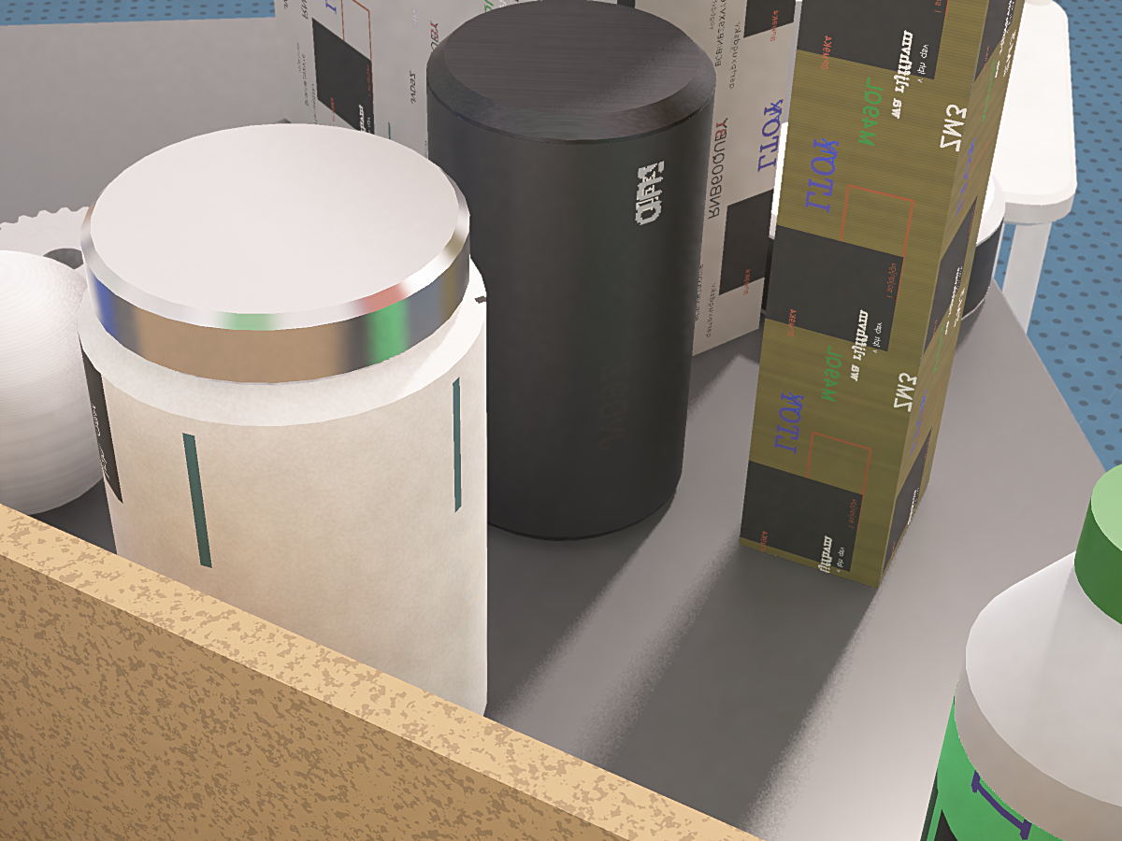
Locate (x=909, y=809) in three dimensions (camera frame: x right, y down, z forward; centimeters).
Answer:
(7.6, 8.5, 38.2)

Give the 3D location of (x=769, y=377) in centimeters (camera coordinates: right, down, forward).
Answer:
(4.9, -1.0, 41.4)

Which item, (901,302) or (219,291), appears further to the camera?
(901,302)

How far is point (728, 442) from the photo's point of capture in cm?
48.2

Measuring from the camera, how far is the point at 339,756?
24.7 cm

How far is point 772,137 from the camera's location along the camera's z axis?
48.3cm

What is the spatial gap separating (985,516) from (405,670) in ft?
0.599

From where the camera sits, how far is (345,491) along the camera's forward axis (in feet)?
1.032

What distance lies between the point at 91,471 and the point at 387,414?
14.9 centimetres

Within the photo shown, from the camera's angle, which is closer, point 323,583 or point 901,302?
point 323,583

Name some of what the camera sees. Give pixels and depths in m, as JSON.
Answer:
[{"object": "can", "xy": [579, 249], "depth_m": 0.390}]

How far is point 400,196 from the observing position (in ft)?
1.066

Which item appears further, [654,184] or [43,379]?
[43,379]

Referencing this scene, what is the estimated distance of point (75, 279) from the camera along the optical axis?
1.415 feet

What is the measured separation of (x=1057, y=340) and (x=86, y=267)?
190.3 cm

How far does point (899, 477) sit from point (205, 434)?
0.180 meters

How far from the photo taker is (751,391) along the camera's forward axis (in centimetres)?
50.1

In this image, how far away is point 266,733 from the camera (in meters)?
0.253
